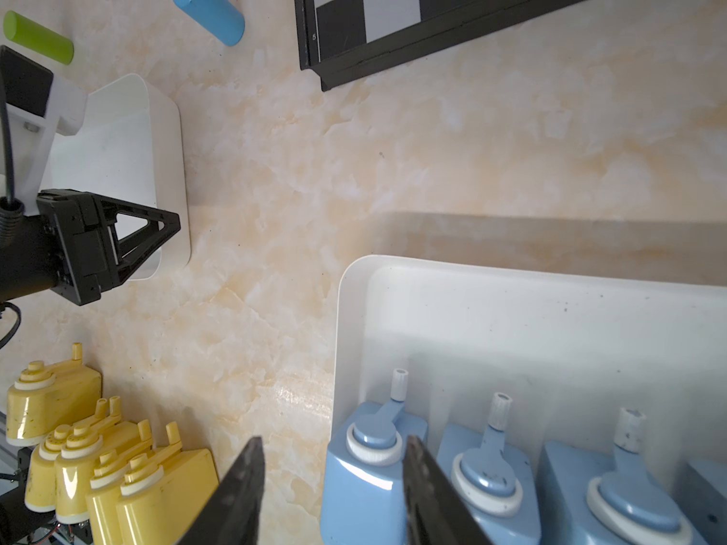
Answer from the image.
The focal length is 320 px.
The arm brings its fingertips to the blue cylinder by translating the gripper 0.099 meters to the left, 0.150 meters up and 0.280 meters forward.
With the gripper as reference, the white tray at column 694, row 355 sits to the right.
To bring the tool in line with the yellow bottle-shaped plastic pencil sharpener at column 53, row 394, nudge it left.
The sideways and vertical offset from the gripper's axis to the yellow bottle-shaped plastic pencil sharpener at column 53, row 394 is 0.330 meters to the left and 0.194 meters down.
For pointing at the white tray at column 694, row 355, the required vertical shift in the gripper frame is down.
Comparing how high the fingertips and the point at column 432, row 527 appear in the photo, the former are higher.
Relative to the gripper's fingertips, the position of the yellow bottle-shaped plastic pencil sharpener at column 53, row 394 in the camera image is higher.
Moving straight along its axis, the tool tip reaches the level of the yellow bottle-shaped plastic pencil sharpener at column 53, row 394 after 0.215 meters.
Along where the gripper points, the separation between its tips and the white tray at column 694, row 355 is 0.085 meters.
